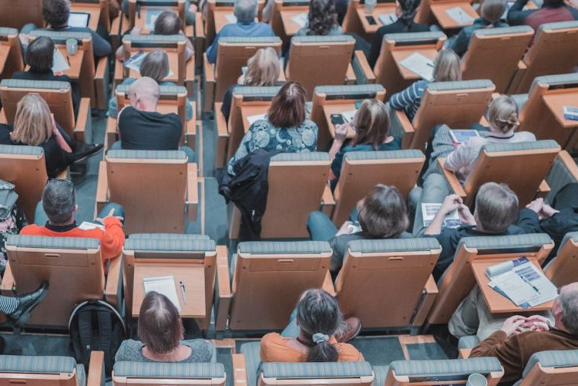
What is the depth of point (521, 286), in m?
3.52
